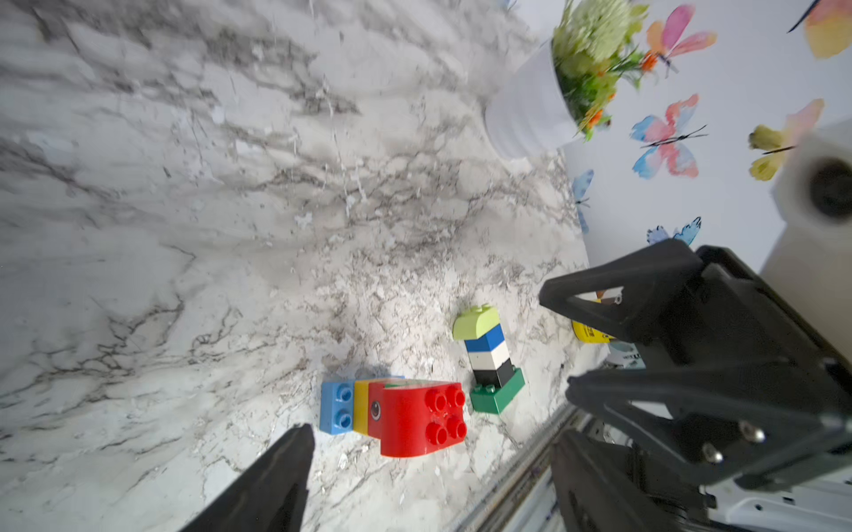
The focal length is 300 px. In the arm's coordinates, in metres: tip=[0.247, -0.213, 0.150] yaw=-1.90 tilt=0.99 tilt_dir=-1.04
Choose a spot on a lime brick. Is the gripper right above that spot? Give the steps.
Lime brick: at (477, 320)
Where the gripper would land: (270, 389)
Error right in the image ≈ 0.184 m
Error up in the image ≈ 0.048 m
Image right, in the arm's axes = (cos(yaw), sin(yaw)) = (cos(-1.90), sin(-1.90)) = (-0.323, -0.946)
Image up, in the arm's axes = (-sin(yaw), cos(yaw)) = (0.946, -0.323)
Move = error right × image right + error up × image up = 0.184 × (-0.323, -0.946) + 0.048 × (0.946, -0.323) = (-0.014, -0.190) m
New position = tip + move = (0.247, -0.213) + (-0.014, -0.190) = (0.233, -0.403) m
Length of the move = √((-0.014)² + (-0.190)²) = 0.191 m
Lined up (within 0.02 m)? 0.191 ≥ 0.02, so no
